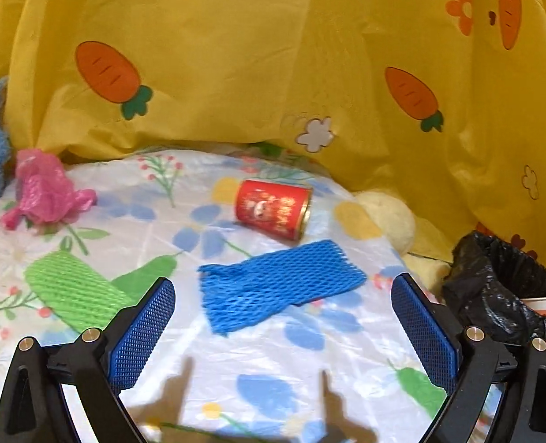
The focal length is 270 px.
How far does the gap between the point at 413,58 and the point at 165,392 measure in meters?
0.58

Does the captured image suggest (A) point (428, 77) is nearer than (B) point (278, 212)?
No

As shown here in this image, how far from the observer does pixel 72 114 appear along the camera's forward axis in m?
0.30

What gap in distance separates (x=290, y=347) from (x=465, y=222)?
0.51 m

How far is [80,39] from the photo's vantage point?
0.26m

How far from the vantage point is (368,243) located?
0.35 m

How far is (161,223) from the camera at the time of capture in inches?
12.27

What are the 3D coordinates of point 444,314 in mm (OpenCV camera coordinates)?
(58, 33, 75)

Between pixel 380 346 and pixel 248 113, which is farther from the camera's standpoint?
pixel 248 113

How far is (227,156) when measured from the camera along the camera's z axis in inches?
16.82

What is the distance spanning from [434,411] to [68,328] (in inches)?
12.78

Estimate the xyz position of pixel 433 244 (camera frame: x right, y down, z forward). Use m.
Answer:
(0.359, 0.057, 0.526)

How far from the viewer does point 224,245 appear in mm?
302

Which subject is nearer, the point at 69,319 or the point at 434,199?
the point at 69,319

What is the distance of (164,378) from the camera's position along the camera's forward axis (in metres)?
0.16

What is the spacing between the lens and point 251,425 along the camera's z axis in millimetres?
148

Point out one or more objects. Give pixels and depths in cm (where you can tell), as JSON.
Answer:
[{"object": "green foam net", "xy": [75, 292]}, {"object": "crumpled pink bag", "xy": [46, 190]}, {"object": "yellow carrot-print curtain", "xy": [287, 35], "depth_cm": 28.2}, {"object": "red cup", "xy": [272, 208], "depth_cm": 30.1}, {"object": "blue foam net", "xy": [279, 283]}]

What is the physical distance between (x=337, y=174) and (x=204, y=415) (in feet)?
1.52
